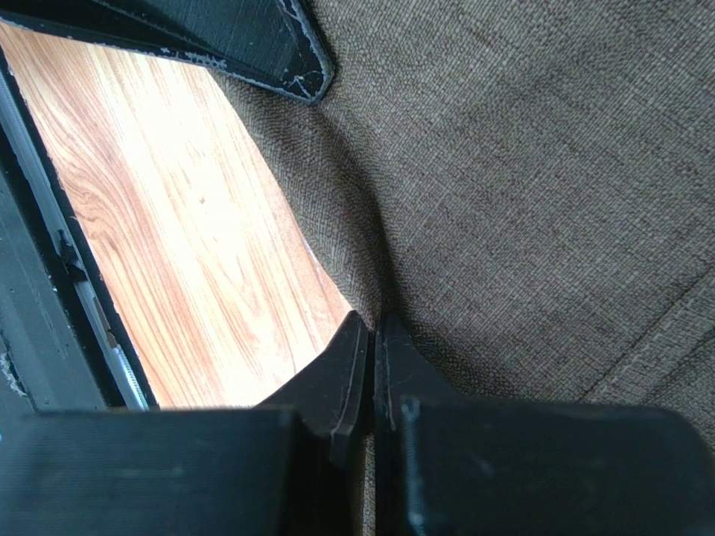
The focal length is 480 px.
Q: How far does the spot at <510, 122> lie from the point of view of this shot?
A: 11.8 centimeters
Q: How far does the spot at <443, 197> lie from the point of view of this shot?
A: 13.0 centimeters
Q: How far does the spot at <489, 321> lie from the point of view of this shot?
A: 13.0 centimeters
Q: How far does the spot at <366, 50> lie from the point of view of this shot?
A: 13.1 centimeters
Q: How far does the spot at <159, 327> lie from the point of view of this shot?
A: 21.8 centimeters
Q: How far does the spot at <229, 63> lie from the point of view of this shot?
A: 12.1 centimeters
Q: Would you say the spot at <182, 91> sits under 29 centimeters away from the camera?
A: Yep
